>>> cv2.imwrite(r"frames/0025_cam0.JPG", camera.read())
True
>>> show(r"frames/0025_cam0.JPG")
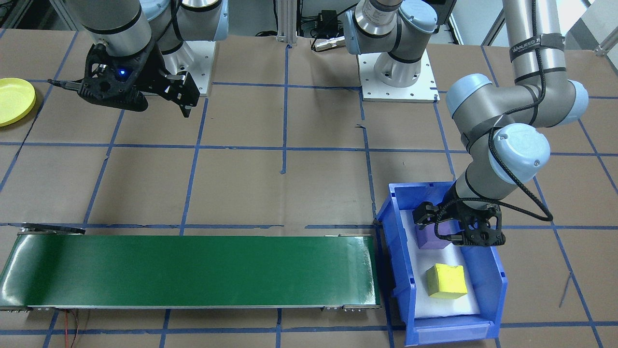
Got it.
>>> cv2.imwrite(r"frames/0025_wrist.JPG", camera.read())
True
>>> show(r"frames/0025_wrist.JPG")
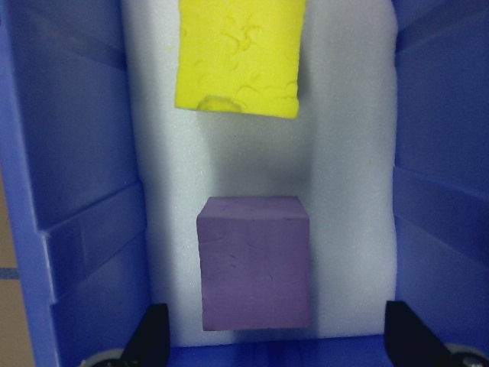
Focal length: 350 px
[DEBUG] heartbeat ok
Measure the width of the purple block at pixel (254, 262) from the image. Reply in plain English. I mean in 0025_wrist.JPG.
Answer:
Edge to edge, the purple block at pixel (254, 262) spans 5.6cm.
